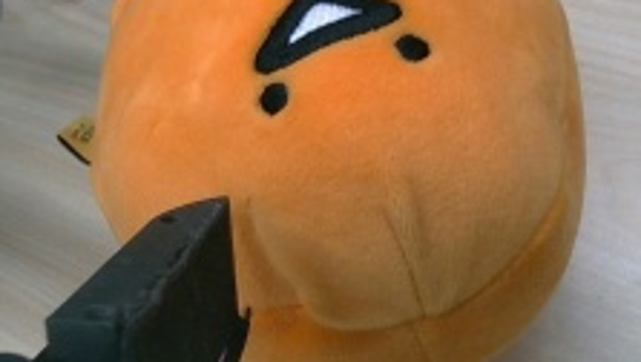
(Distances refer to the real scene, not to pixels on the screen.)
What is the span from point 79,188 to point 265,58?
6.21 inches

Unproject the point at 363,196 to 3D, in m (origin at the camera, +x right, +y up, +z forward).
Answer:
(0.008, -0.003, 0.110)

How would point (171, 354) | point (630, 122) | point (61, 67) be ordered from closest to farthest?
point (171, 354), point (630, 122), point (61, 67)

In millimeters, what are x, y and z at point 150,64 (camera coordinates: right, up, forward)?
(-34, 24, 135)

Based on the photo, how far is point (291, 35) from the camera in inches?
4.80

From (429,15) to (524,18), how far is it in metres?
0.022

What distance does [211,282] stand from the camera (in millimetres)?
88

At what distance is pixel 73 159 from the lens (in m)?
0.263

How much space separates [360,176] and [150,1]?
58mm

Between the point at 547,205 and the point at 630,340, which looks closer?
the point at 547,205

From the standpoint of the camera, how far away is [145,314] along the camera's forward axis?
2.69 inches

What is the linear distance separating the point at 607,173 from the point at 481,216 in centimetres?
11.1

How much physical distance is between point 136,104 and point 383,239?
0.057 meters

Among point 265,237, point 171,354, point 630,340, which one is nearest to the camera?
point 171,354

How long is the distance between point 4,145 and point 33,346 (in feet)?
0.323

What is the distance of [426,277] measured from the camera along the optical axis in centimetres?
11.2

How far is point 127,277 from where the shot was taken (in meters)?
0.075

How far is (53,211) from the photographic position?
9.89 inches

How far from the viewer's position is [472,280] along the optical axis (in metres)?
0.116

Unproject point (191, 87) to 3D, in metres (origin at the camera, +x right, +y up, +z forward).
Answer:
(-0.025, 0.018, 0.126)

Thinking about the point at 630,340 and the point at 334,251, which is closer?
the point at 334,251

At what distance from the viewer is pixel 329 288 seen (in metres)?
0.116

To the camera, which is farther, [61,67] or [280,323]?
[61,67]
